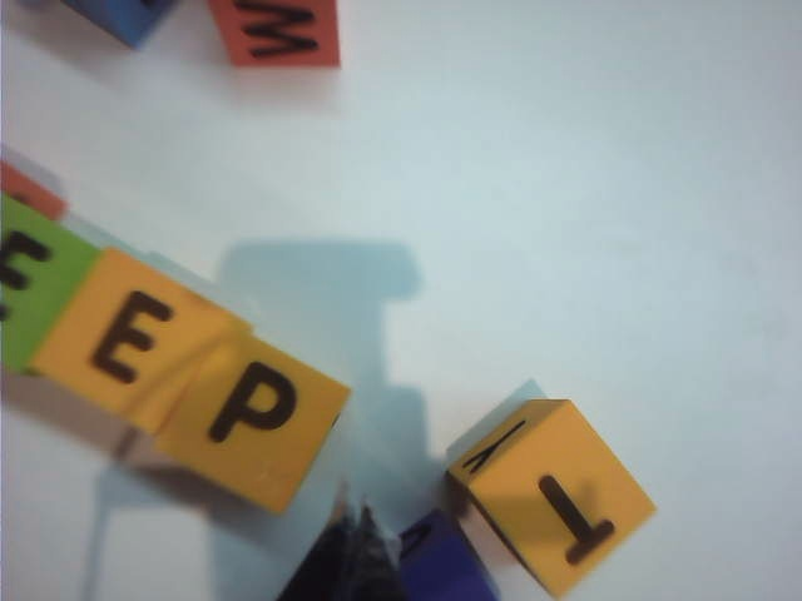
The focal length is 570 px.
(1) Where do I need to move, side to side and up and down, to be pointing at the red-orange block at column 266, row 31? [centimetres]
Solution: Left 5.6 centimetres, then up 5.1 centimetres
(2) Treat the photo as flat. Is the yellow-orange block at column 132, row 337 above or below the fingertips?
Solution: Above
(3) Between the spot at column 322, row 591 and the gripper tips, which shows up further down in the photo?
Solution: The spot at column 322, row 591
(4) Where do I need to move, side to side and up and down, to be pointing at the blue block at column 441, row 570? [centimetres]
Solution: Right 1.9 centimetres, then down 10.3 centimetres
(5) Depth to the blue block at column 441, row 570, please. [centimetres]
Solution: 19.9 centimetres
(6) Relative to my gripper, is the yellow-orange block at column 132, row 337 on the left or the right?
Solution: Left
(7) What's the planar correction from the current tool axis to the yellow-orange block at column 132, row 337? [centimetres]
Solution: Left 9.0 centimetres, then down 3.4 centimetres
